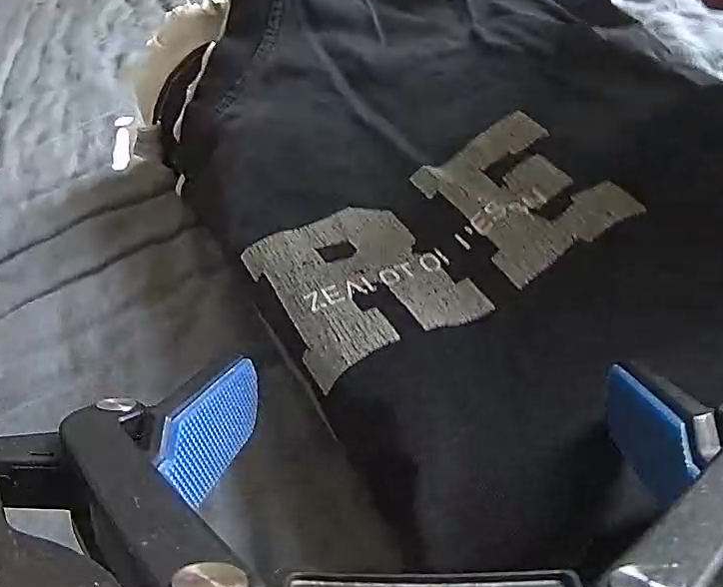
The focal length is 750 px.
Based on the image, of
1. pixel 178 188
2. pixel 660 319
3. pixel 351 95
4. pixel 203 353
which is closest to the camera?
pixel 660 319

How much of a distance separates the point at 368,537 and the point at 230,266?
152 mm

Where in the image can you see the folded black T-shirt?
(512, 209)

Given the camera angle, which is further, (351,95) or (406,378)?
(351,95)

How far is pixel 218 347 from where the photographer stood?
10.92 inches

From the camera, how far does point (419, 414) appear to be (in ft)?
0.652

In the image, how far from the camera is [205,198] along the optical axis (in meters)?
0.333

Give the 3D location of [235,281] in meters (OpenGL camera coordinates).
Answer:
(-0.052, 0.005, -0.308)

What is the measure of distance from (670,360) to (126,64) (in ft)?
1.655

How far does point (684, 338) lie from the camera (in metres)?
0.199

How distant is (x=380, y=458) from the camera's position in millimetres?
200

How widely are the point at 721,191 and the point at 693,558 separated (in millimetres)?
196

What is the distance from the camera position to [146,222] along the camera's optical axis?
14.33 inches

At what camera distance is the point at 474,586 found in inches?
2.70

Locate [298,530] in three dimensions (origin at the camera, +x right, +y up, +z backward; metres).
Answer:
(-0.019, -0.069, -0.209)

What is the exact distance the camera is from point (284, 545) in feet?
0.676

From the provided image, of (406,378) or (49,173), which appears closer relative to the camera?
(406,378)

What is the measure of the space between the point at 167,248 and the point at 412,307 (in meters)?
0.158
